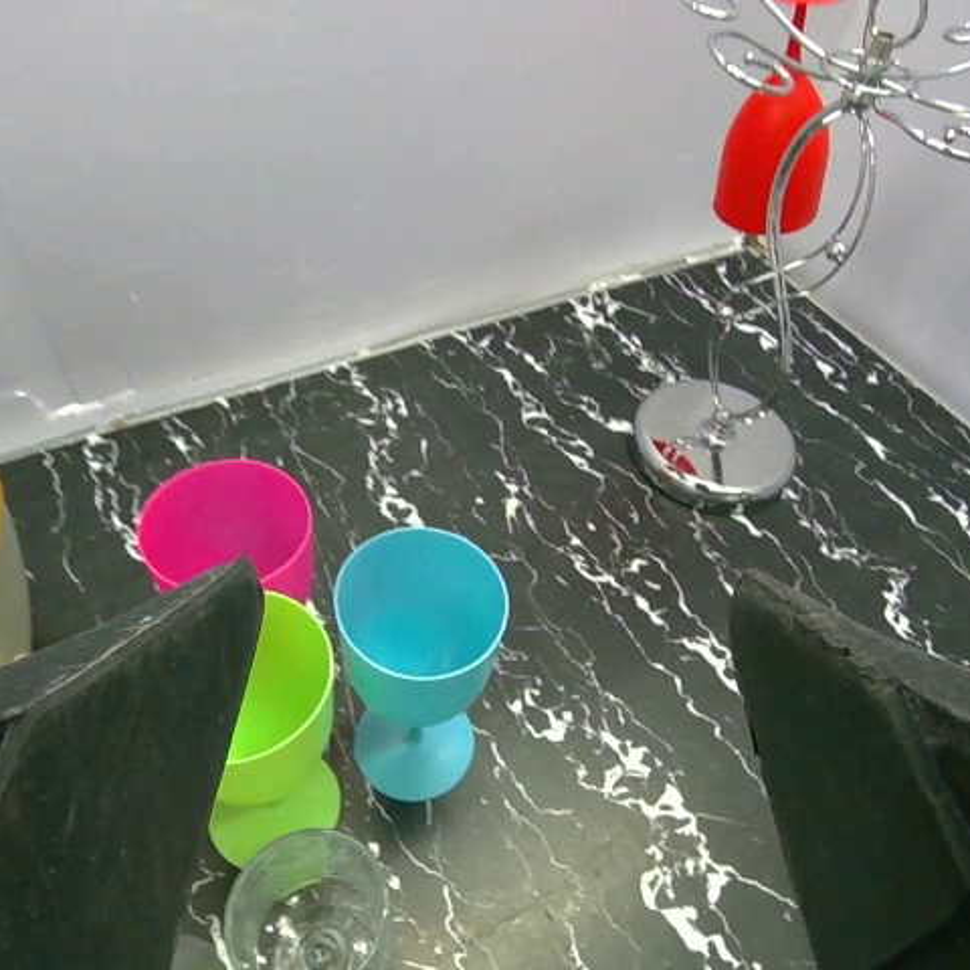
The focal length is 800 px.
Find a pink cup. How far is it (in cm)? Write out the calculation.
Position in the image: (217, 514)
Edge pixels: (140, 520), (312, 533)
Size in pixels = sqrt((312 - 140)**2 + (533 - 520)**2) = 172 px
Real size ~ 8.3 cm
Distance from the camera = focal length * real size / size in pixels = 800 * 8.3 / 172 = 38.6 cm
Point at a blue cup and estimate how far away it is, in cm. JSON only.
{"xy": [423, 605], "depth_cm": 42.7}
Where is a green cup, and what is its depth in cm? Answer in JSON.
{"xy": [279, 789], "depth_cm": 36.1}
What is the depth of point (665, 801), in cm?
48.8
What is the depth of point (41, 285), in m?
0.566
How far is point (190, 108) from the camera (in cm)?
54.2
